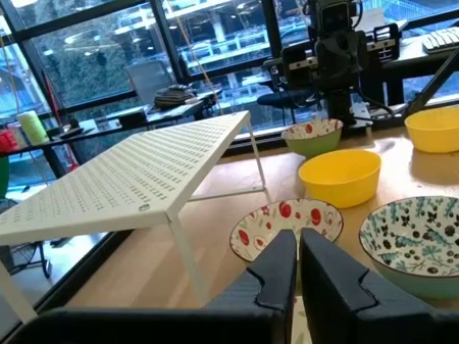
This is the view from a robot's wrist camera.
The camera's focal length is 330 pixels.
Query: What's the along-axis gap between the gripper tips and the perforated white rack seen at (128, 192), in millimeters?
Result: 193 mm
Query: Horizontal alignment with the yellow bowl seen at (339, 175) requires moving which way, left or right?
Result: Right
Query: From the tips of the fingers, how far forward along the approach axis is the mini bowl seen at (436, 239), in millimeters?
Result: 194 mm
Query: Would the hand remain short of the yellow bowl seen at (339, 175) following a 600 mm forward move along its axis?
Result: Nope
